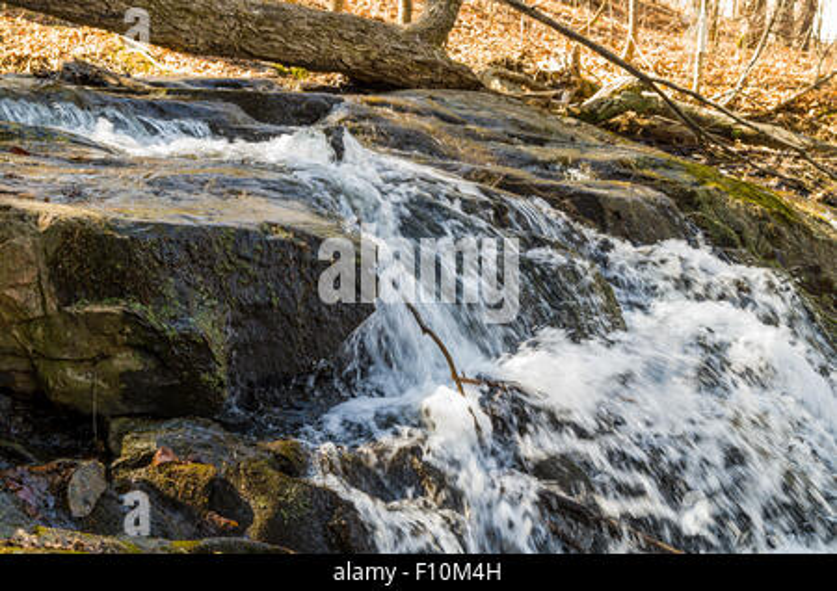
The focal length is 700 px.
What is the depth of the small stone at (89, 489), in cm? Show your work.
Opposite edges: (102, 463), (70, 514)
Real size ≈ 23.2 cm
Size in the image = √((102 - 70)² + (514 - 463)²) = 60 px
Distance = focal length · real size / size in the image = 700 · 23.2 / 60 = 270.7 cm
